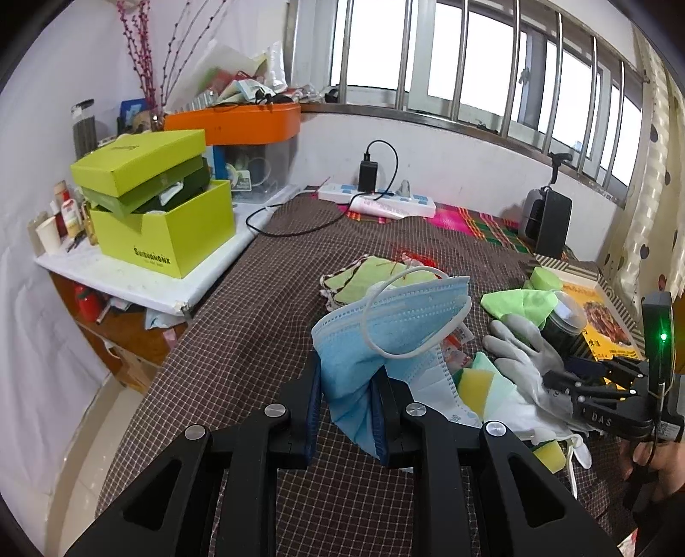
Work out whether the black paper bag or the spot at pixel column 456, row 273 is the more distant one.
I don't see any black paper bag in this image.
